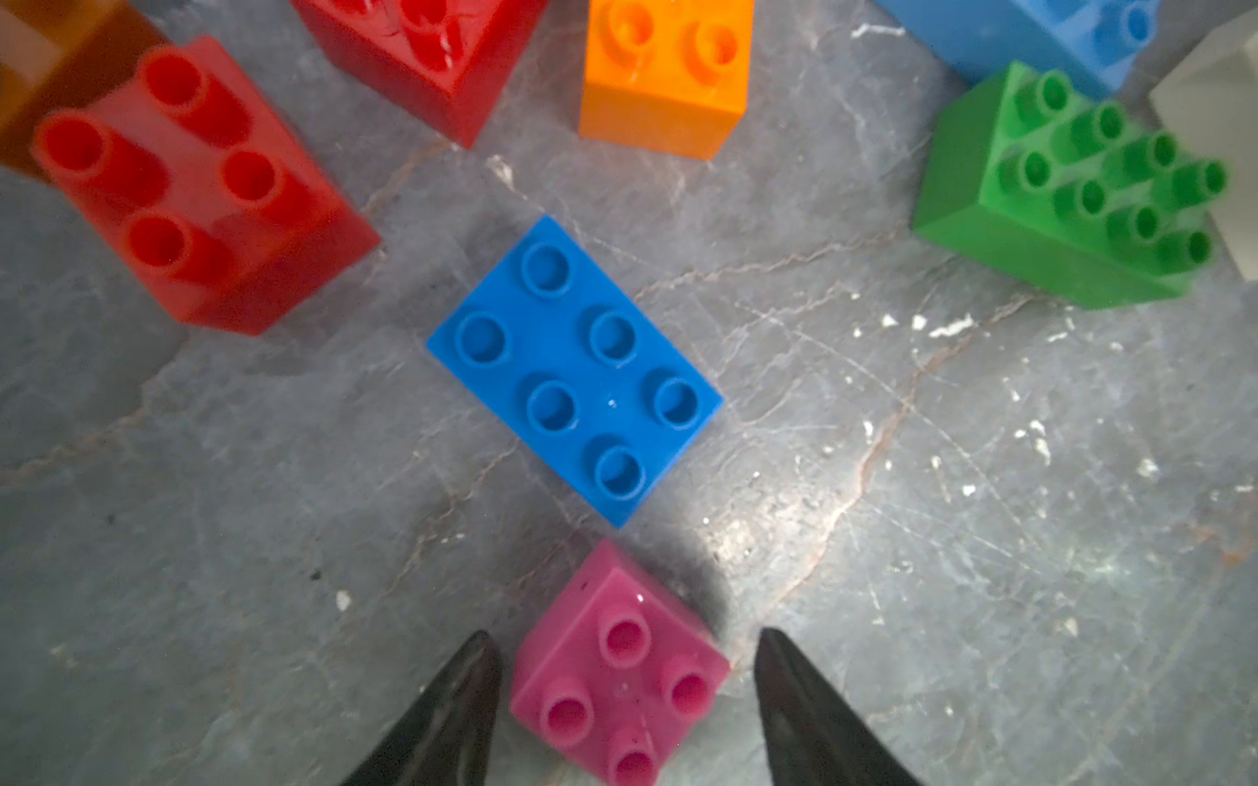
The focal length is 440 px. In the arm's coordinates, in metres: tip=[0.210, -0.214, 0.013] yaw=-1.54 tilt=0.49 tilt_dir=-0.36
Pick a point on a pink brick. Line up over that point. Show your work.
Pink brick: at (617, 686)
Going straight down, the gripper lands at: (623, 646)
Error right in the image ≈ -0.004 m
Error up in the image ≈ -0.001 m
Image right, in the arm's axes = (cos(yaw), sin(yaw)) = (cos(-1.54), sin(-1.54)) = (0.031, -1.000)
Image up, in the arm's axes = (-sin(yaw), cos(yaw)) = (1.000, 0.031)
Move = error right × image right + error up × image up = -0.004 × (0.031, -1.000) + (-0.001) × (1.000, 0.031) = (-0.001, 0.004) m
Target = tip + move = (0.210, -0.214) + (-0.001, 0.004) = (0.209, -0.210) m
Distance to move = √((-0.001)² + 0.004²) = 0.004 m
Lined up before moving (within 0.02 m)? 0.004 < 0.02, so yes
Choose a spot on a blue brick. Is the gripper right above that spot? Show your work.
Blue brick: at (576, 371)
Going straight down, the gripper lands at: (623, 646)
Error right in the image ≈ -0.011 m
Error up in the image ≈ 0.055 m
Image right, in the arm's axes = (cos(yaw), sin(yaw)) = (cos(-1.54), sin(-1.54)) = (0.031, -1.000)
Image up, in the arm's axes = (-sin(yaw), cos(yaw)) = (1.000, 0.031)
Move = error right × image right + error up × image up = -0.011 × (0.031, -1.000) + 0.055 × (1.000, 0.031) = (0.055, 0.013) m
Target = tip + move = (0.210, -0.214) + (0.055, 0.013) = (0.265, -0.201) m
Distance to move = √(0.055² + 0.013²) = 0.057 m
Lined up (within 0.02 m)? 0.057 ≥ 0.02, so no
